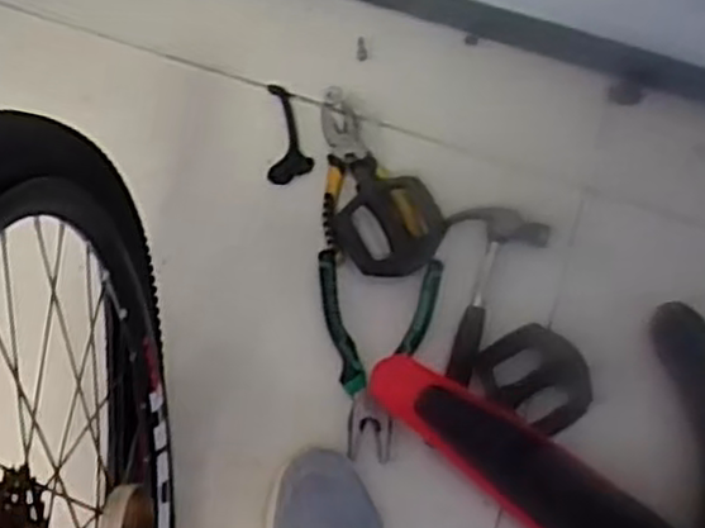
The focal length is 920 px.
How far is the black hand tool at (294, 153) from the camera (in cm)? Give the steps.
Opposite edges: (282, 86), (282, 186)
Actual span parallel to the image plane ≈ 9.5 cm
Apparent span = 186 − 86 = 100 px
Distance from the camera = focal length × actual span / apparent span = 920 × 9.5 / 100 = 87.4 cm
